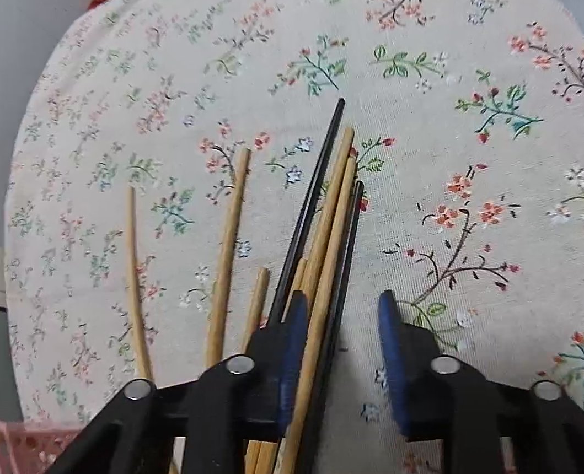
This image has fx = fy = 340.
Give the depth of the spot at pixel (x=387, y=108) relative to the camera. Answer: Roughly 0.160 metres from the viewpoint.
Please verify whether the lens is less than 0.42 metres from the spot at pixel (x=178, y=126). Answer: yes
